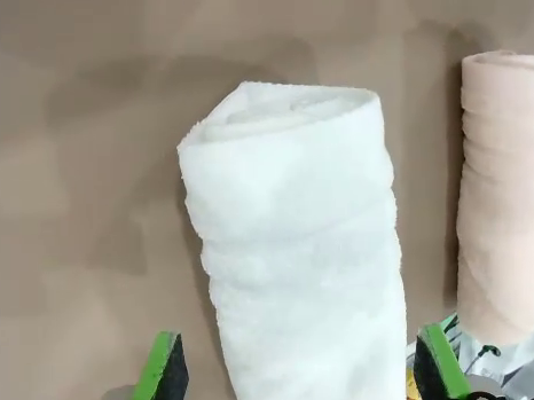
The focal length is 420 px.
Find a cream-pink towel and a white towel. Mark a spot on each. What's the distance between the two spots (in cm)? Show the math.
Cream-pink towel: pixel (512, 194), depth ~ 24.5 cm
White towel: pixel (300, 320), depth ~ 16.0 cm
Offset in the image plane ~ 15.1 cm
Depth offset = 24.5 - 16.0 = 8.5 cm
Distance = sqrt(offset in the image plane**2 + depth offset**2) = sqrt(15.1**2 + 8.5**2) = 17.3 cm
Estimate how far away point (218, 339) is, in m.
0.219
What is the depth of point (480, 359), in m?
0.644
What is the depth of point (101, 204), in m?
0.168
